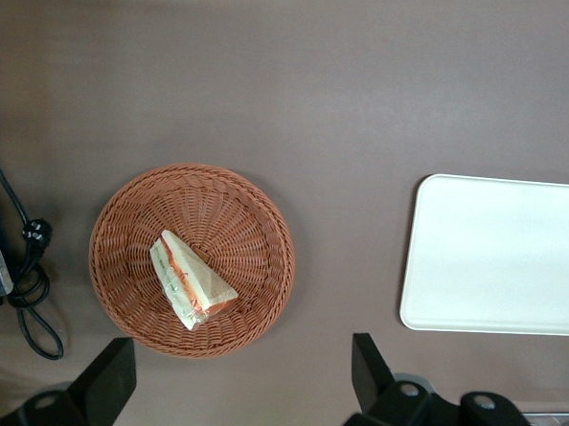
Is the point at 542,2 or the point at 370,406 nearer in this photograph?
the point at 370,406

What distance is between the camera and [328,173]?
0.577 metres

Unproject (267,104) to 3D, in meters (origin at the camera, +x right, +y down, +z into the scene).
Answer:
(-0.025, -0.161, 0.554)

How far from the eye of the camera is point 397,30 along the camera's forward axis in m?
0.544

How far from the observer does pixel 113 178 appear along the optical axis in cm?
56.2

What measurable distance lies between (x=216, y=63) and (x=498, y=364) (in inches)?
27.43

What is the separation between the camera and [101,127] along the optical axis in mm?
549

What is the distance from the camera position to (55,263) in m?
0.581

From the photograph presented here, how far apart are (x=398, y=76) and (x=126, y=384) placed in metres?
0.548

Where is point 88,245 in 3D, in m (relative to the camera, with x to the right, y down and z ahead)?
(-0.303, 0.051, 0.579)

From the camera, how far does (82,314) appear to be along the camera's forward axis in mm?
599

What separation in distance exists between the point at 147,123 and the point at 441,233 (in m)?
0.490

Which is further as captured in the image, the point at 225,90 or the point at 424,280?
the point at 424,280

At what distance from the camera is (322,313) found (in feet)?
2.034

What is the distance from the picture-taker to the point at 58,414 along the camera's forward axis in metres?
0.096

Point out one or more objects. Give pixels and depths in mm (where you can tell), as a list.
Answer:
- sandwich [189,280]: 496 mm
- black cable [31,298]
- round reddish-brown basket [261,222]: 563 mm
- cream tray [500,255]: 613 mm

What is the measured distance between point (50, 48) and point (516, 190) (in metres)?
0.736
